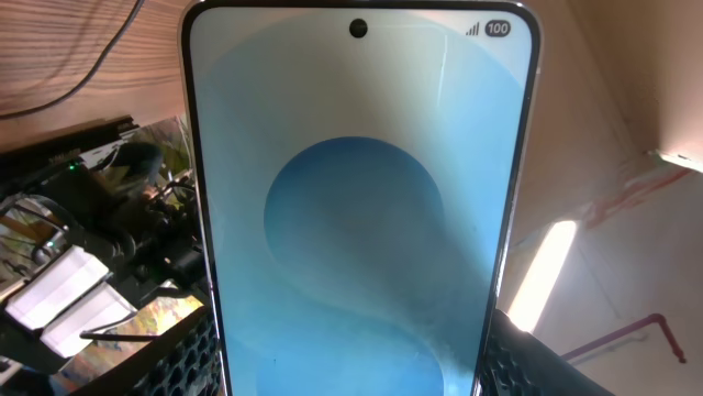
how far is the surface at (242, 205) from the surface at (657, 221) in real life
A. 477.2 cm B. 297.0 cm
B.
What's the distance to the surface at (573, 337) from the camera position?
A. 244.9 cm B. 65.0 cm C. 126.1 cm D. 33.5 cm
A.
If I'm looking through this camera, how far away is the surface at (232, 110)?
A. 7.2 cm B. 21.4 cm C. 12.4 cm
A.
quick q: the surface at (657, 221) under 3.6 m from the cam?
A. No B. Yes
B.
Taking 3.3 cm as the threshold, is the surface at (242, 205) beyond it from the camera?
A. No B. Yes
B.
